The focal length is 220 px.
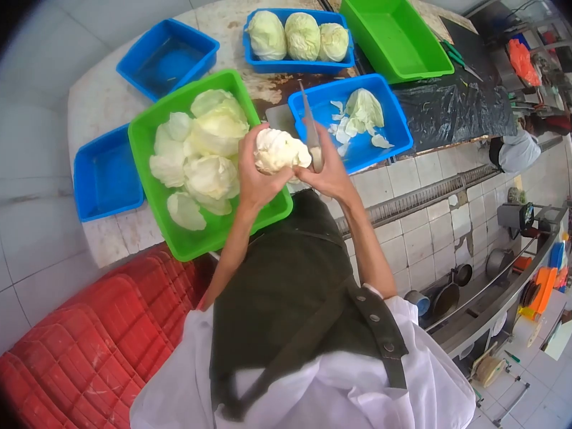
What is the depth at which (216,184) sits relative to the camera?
1.702ft

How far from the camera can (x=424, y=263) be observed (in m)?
1.643

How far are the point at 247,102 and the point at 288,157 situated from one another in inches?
8.09

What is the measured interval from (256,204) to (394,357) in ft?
1.001

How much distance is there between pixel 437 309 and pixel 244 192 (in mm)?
2043

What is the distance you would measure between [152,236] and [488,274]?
291.1 cm

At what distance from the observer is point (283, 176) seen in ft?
1.159

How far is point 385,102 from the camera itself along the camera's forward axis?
1.771 feet

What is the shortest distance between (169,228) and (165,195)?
0.091 meters

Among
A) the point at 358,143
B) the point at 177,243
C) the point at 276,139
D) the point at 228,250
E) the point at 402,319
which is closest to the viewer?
the point at 402,319

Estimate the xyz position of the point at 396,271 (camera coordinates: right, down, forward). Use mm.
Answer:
(903, 462, 1606)

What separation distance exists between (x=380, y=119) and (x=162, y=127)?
0.627 m

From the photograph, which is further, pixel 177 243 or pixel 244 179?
pixel 177 243

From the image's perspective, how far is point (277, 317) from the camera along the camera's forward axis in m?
0.256

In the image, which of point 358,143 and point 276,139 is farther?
point 358,143

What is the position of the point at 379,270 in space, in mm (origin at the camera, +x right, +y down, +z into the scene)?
(187, 111, 402)

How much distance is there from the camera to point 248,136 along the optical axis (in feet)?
1.163

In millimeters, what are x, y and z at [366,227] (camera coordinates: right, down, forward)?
(152, 24, 398)

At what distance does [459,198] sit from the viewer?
64.02 inches

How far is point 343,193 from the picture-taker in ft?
1.268

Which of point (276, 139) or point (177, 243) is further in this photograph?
point (177, 243)

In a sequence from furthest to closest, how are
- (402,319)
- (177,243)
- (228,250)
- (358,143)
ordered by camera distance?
(358,143)
(177,243)
(228,250)
(402,319)

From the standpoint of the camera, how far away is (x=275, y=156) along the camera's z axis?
1.179 feet
